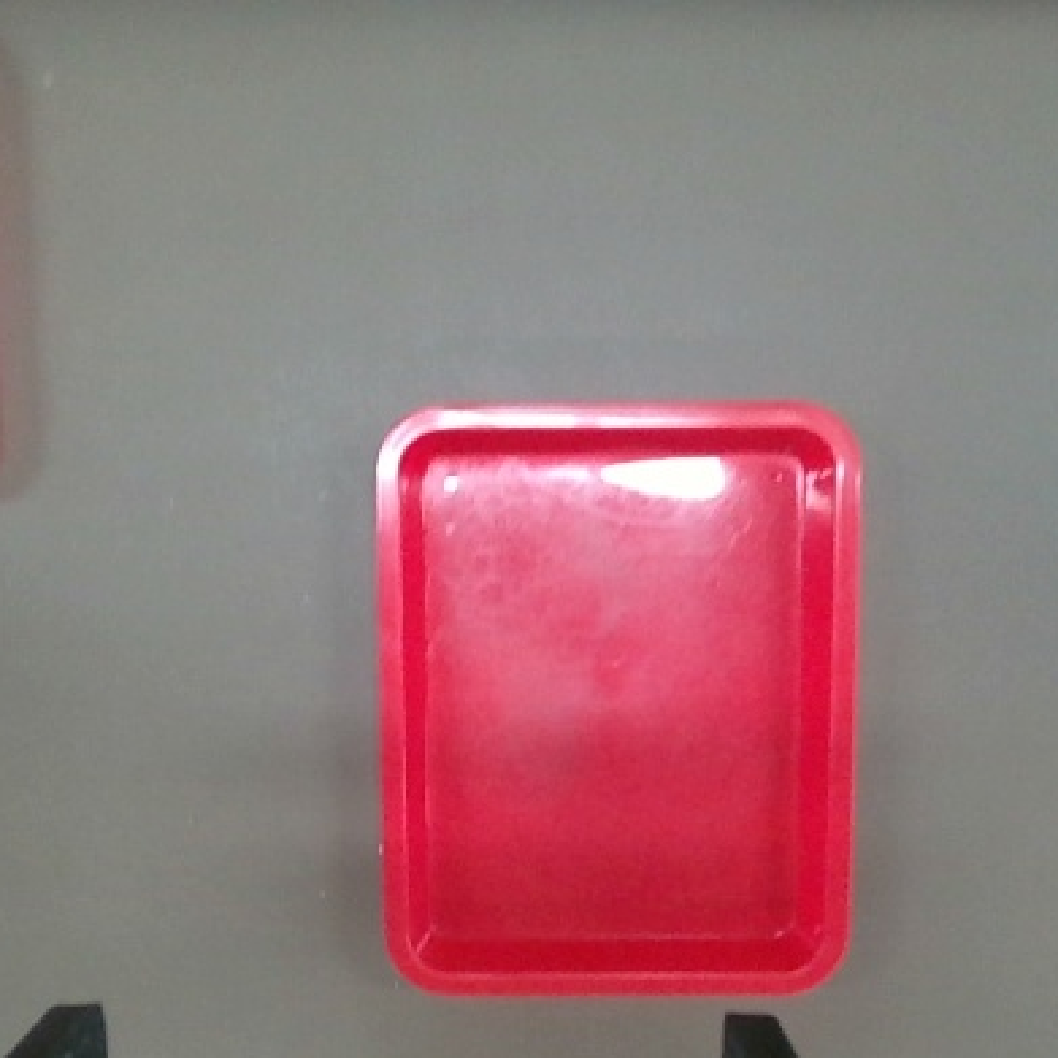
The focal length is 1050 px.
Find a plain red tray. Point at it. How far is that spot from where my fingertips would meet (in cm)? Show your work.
Where the fingertips would meet: at (424, 1035), depth: about 16.4 cm
Plain red tray: at (623, 583), depth: about 60.5 cm
Forward = object depth - fingertip depth = 60.5 - 16.4 = 44.1 cm
Right of the fingertips: about 8.6 cm
Down from the fingertips: about -10.0 cm
Distance = sqrt(forward^2 + right^2 + down^2) = sqrt(44.1^2 + 8.6^2 + (-10.0)^2) = 46.0 cm
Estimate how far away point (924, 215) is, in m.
0.582
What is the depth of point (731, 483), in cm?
59.7
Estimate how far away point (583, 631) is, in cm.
60.9
